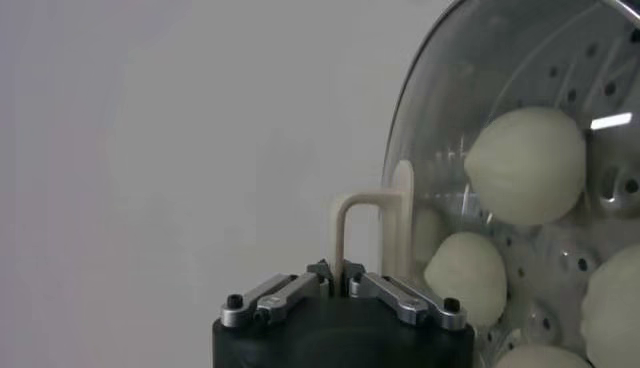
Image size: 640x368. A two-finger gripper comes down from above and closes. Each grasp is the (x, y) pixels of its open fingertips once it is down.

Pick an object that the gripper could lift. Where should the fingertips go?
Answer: [[500, 225], [556, 99]]

